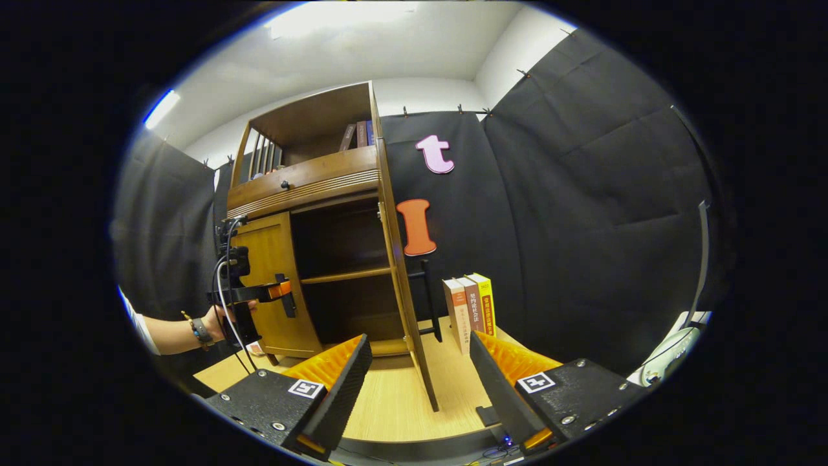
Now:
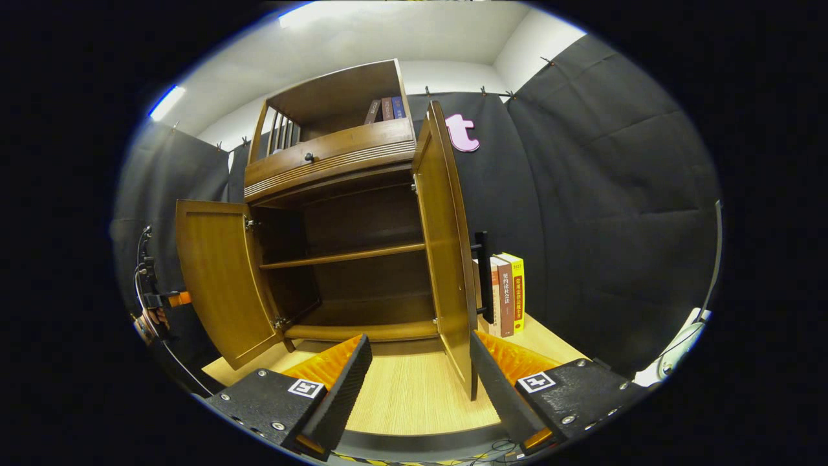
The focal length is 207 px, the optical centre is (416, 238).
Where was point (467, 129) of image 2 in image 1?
[442, 150]
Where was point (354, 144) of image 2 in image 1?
[327, 171]
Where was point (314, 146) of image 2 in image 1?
[291, 173]
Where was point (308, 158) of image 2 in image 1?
[284, 185]
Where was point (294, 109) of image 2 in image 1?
[275, 131]
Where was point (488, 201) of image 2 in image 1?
[462, 221]
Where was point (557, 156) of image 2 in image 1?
[531, 174]
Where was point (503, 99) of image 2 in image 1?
[480, 117]
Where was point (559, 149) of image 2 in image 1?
[532, 166]
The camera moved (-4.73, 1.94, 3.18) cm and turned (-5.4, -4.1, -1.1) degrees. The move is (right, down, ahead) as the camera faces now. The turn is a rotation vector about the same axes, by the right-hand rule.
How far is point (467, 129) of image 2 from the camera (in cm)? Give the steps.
Same point in image 1: (442, 150)
Lens distortion: too large to triangulate
Depth ≈ 100.1 cm
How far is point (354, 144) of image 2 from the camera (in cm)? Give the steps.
Same point in image 1: (327, 171)
Lens distortion: too large to triangulate
Depth ≈ 47.8 cm
